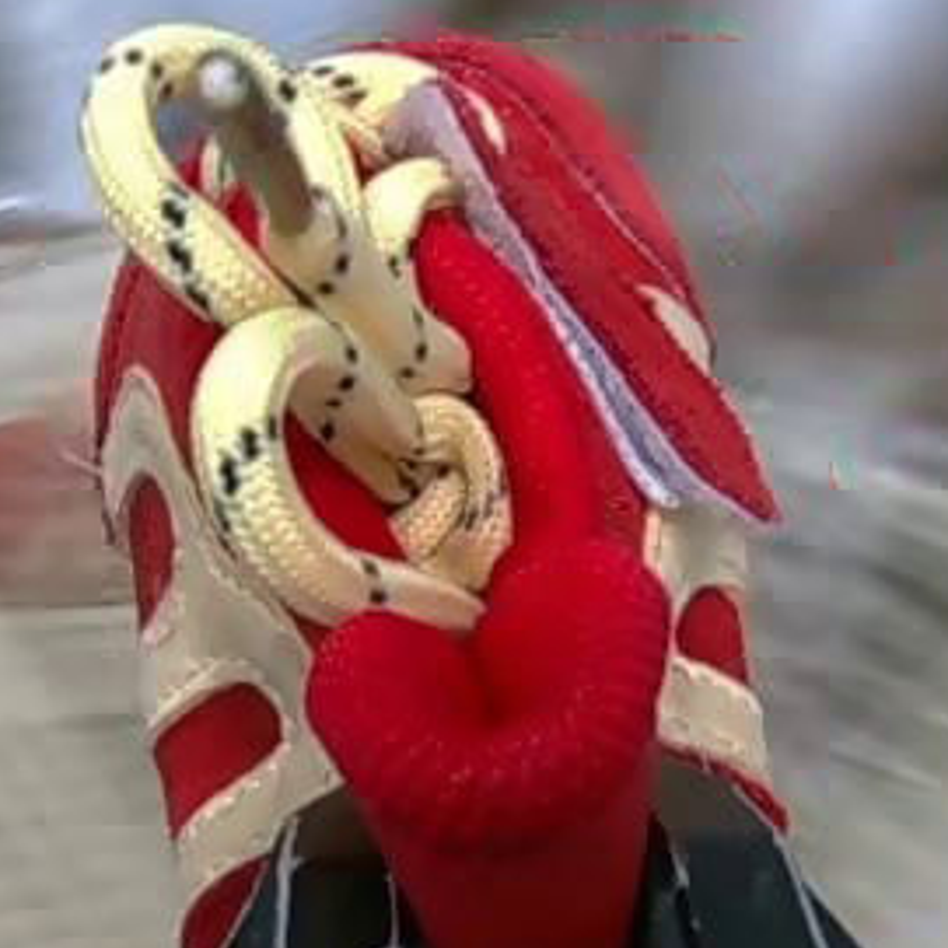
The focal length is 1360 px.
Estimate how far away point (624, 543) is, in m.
0.087
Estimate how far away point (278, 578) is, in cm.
7.6
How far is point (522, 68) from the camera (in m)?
0.122
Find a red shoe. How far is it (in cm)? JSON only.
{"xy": [494, 746], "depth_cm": 6.6}
